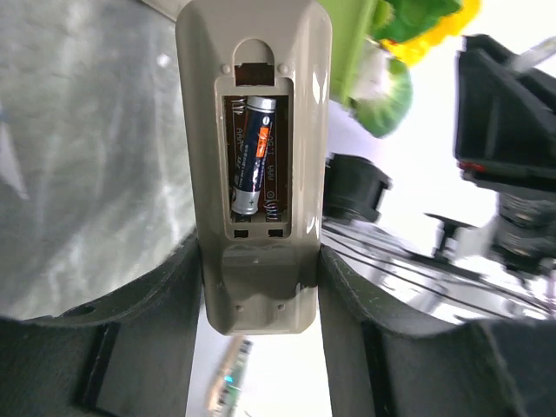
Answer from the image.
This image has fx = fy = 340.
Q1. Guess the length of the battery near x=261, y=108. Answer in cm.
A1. Roughly 4.1 centimetres.

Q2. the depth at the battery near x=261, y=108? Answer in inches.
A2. I'd estimate 4.2 inches.

